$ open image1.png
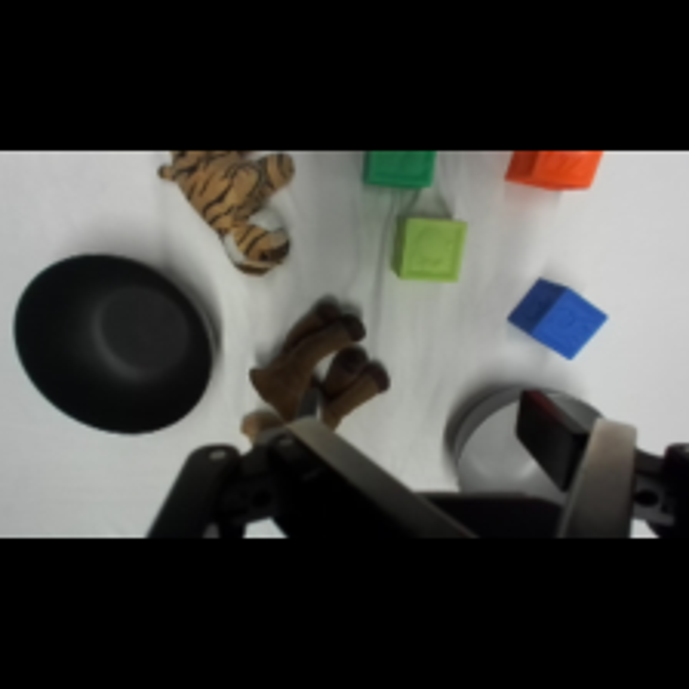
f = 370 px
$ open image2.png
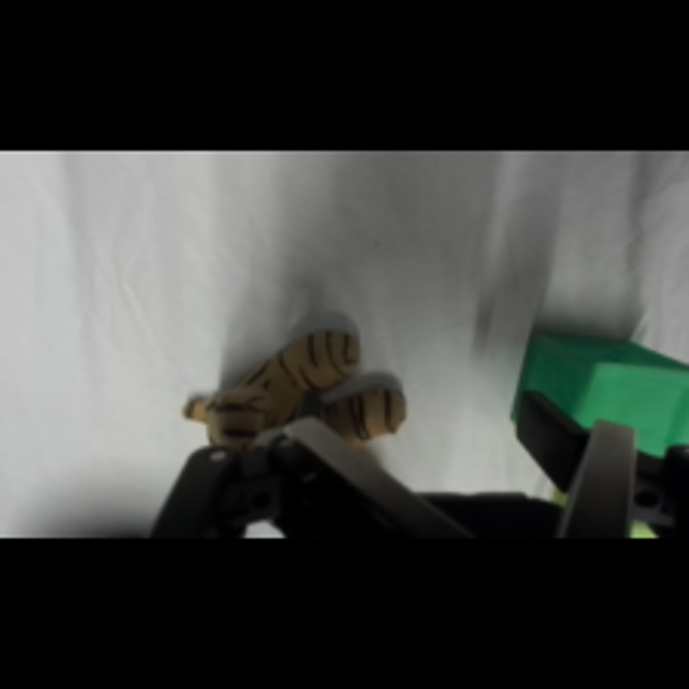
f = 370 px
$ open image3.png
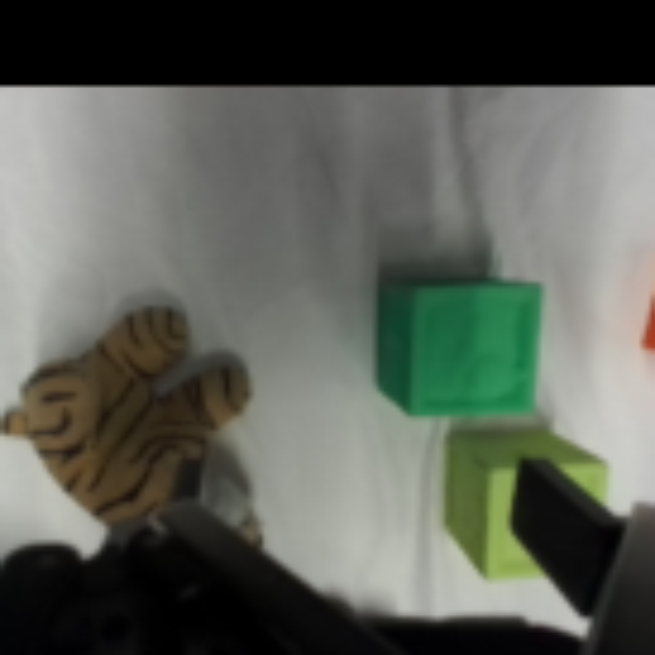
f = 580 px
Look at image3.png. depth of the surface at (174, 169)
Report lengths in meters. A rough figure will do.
Approximately 0.27 meters.

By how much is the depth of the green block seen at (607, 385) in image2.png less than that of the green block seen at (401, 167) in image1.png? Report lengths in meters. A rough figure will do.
0.15 meters.

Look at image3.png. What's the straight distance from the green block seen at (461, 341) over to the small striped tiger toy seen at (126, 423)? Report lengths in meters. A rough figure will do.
Approximately 0.15 meters.

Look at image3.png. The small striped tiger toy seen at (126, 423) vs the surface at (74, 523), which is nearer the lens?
The small striped tiger toy seen at (126, 423).

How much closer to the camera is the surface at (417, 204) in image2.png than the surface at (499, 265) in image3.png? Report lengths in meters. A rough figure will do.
0.12 meters.

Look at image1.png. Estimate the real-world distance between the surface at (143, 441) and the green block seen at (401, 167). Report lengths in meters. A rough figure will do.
Approximately 0.42 meters.

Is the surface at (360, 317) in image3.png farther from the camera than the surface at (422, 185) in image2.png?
Yes.

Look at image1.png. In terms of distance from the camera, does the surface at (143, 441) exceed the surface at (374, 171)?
Yes.

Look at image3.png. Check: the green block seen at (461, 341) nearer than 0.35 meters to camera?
Yes.

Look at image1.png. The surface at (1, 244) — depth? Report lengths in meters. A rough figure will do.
Approximately 0.37 meters.

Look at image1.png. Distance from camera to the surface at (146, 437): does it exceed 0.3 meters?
Yes.

